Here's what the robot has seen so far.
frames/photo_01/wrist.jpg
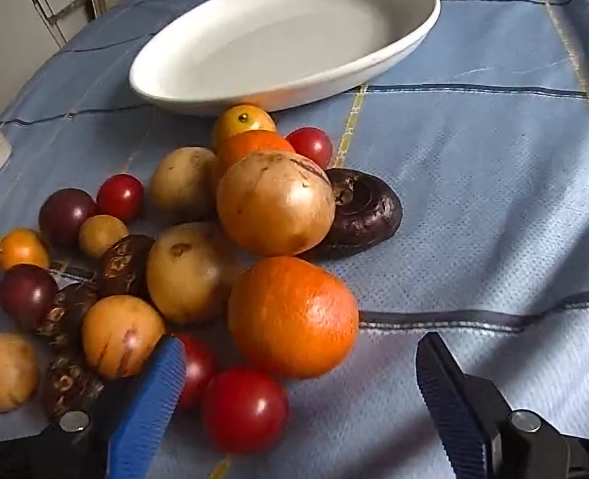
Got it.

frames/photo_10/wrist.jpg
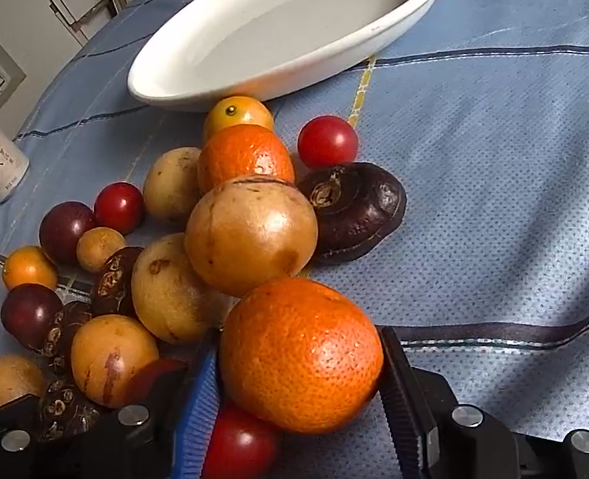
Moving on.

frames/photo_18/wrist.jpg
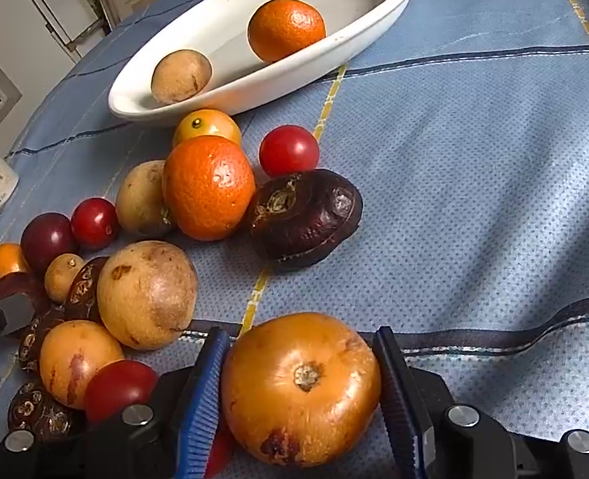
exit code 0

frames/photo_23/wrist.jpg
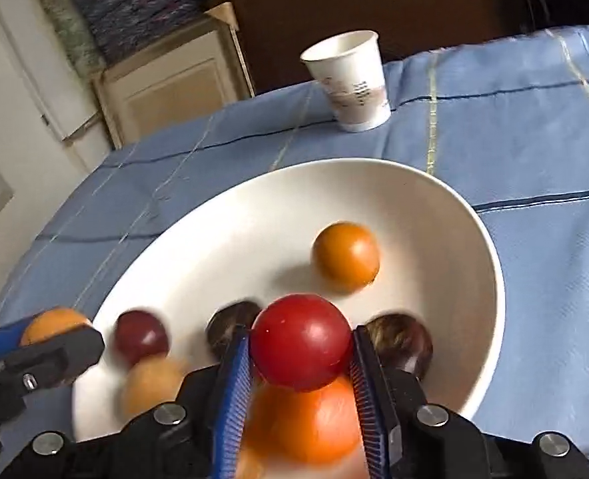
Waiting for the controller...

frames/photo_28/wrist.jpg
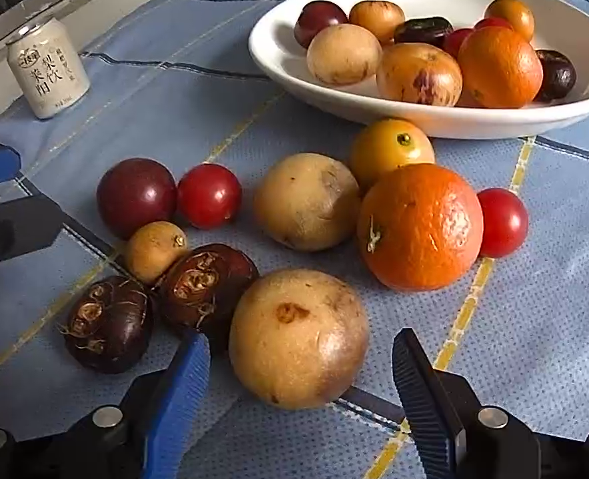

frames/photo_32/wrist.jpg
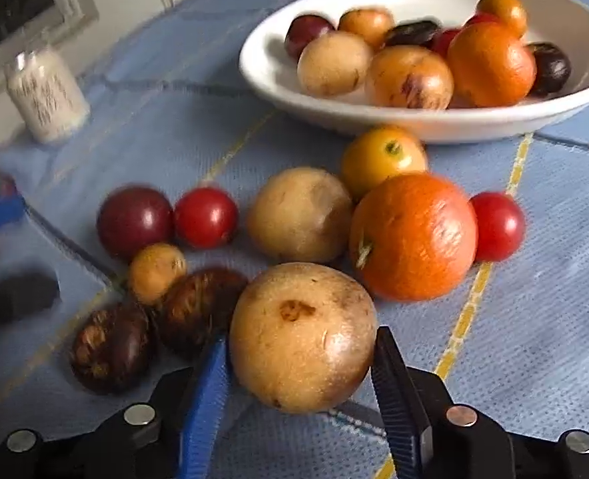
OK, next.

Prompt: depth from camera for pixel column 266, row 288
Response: I'd estimate 0.114 m.

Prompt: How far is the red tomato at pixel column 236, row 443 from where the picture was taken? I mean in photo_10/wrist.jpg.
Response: Roughly 0.110 m.

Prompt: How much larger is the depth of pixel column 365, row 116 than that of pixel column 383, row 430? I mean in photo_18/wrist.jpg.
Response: Roughly 0.092 m farther from the camera.

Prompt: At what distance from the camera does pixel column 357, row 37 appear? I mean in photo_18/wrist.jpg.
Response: Pixel column 357, row 37 sits about 0.200 m away.

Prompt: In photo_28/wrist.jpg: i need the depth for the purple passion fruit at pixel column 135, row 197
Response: It's 0.175 m away.

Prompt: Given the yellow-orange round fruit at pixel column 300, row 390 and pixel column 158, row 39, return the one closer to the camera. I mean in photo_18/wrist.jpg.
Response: The yellow-orange round fruit at pixel column 300, row 390, I think.

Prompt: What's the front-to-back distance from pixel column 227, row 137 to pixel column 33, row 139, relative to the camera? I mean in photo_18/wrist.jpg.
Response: Pixel column 33, row 139 is farther by 0.257 m.

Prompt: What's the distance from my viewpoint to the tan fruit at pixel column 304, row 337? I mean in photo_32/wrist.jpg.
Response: About 0.105 m from the camera.

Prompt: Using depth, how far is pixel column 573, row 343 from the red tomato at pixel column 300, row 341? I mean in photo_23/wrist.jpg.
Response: approx 0.144 m

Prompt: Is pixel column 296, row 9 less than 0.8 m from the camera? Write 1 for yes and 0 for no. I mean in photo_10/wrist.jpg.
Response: 1

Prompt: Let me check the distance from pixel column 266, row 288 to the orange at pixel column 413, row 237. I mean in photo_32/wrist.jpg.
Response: Best guess: 0.048 m.

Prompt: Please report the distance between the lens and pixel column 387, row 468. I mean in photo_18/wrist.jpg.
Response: 0.101 m from the camera.

